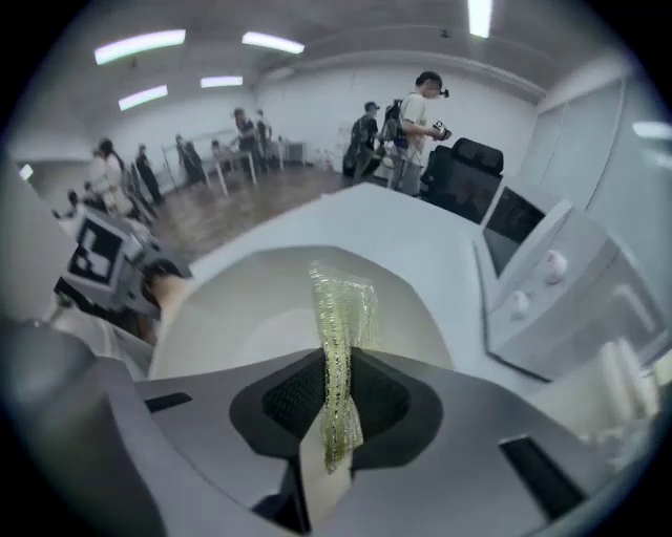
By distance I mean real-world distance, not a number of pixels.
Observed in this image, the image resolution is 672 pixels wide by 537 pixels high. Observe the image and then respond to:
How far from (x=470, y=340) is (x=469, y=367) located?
0.05m

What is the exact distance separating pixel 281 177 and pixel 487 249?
13.411 feet

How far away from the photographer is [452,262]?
1.207ft

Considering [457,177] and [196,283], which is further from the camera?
[457,177]

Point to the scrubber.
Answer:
(340,325)

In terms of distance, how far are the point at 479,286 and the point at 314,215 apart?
1.657 feet

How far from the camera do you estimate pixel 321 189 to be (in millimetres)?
2760

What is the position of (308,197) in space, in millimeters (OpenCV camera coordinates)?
(-553, -1190, 2458)

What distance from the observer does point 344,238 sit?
41.0cm

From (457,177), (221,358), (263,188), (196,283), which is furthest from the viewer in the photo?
(263,188)

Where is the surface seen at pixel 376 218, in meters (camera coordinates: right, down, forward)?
(0.114, -0.168, 0.503)

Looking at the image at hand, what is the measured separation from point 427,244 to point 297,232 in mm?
366

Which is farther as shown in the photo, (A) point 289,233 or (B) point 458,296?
(A) point 289,233

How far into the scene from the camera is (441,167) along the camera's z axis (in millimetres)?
859

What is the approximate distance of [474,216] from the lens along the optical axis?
0.83m

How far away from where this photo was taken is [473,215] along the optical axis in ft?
2.73

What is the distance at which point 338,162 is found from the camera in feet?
11.97

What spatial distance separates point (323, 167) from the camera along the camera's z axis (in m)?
3.99
